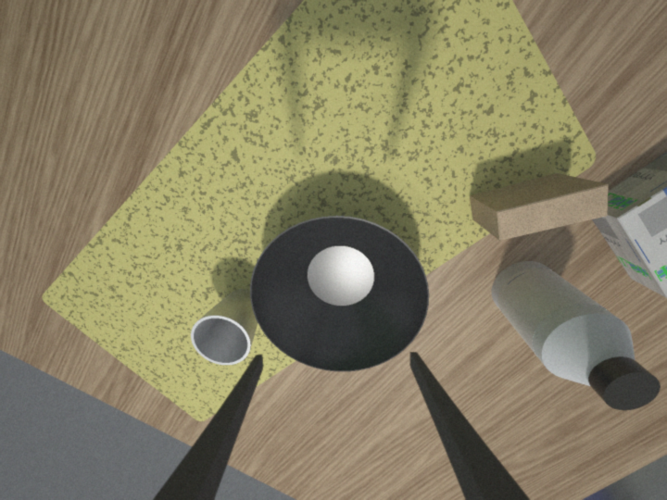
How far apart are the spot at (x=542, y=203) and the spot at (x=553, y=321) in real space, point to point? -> 8.5 cm.
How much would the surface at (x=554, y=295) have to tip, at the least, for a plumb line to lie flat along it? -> 0 deg.
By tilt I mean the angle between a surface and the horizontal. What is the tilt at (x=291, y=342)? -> 55 deg.
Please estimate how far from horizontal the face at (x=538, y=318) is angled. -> 90 deg.
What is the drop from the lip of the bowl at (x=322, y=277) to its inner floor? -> 4.7 cm.
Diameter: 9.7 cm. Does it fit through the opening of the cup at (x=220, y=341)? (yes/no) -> No.
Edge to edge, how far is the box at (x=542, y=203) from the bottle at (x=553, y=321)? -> 5.4 cm.
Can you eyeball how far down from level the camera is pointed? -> 68 deg.
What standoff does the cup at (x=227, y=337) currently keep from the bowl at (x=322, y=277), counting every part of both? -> 1.0 cm.
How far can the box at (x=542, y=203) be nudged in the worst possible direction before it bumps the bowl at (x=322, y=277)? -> 5.8 cm.
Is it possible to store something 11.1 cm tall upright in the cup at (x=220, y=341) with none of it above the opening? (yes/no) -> No.
